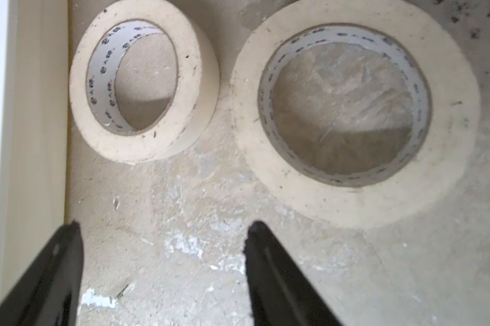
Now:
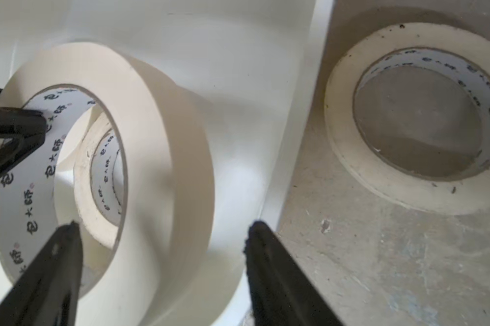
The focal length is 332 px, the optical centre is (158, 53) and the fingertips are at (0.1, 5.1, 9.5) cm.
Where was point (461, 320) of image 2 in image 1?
[212, 237]
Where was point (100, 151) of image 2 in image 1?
out of view
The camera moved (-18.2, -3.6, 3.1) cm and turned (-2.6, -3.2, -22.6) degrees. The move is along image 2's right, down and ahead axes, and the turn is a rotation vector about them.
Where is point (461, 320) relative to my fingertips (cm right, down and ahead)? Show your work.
Same point in image 1: (212, 237)
Lens distortion: small
Without the rotation = (212, 237) rotated by (2.6, 3.2, 22.6) degrees = (158, 229)
Parallax in x = 158 − 461 = -303 px
Pixels from centre = 158 − 158 = 0 px
Depth = (focal length × move right − pixels from centre × move ahead) ÷ parallax = (332 × (-18.2) − 0 × 3.1) ÷ (-303) = (-6042.4 − 0) ÷ (-303) = -6042.4 ÷ (-303) = 19.9 cm
Right of the camera ≈ 18.3 cm
Down from the camera ≈ 15.1 cm
From the fingertips = (right, down, depth) − fingertips = (18.3, 15.1, 19.9) − (0.1, 5.1, 9.5) = (18.2, 10.0, 10.4) cm
Would closing now pinch that exact spot? no
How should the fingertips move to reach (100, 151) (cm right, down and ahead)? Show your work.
Same point in image 1: out of view, so can't triangulate
Depth ≈ 30.4 cm
Right of the camera ≈ -5.3 cm
Down from the camera ≈ 8.4 cm
From the fingertips = (right, down, depth) − fingertips = (-5.3, 8.4, 30.4) − (0.1, 5.1, 9.5) = (-5.4, 3.3, 20.9) cm
Would closing now pinch that exact spot? no
